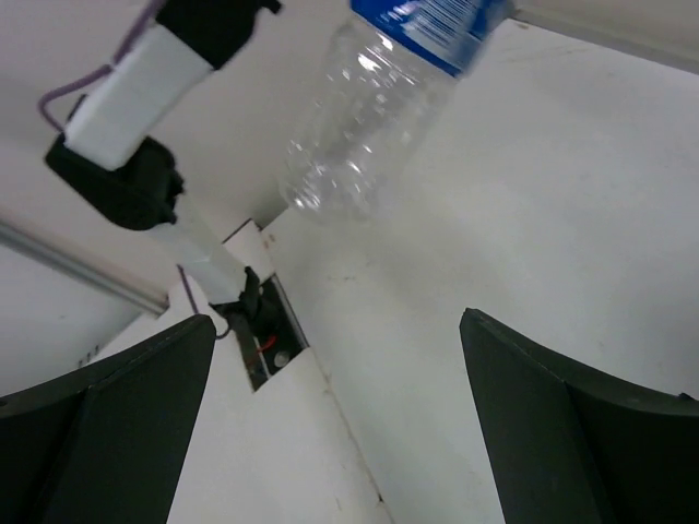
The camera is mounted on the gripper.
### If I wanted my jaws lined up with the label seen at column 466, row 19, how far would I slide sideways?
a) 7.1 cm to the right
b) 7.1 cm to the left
a

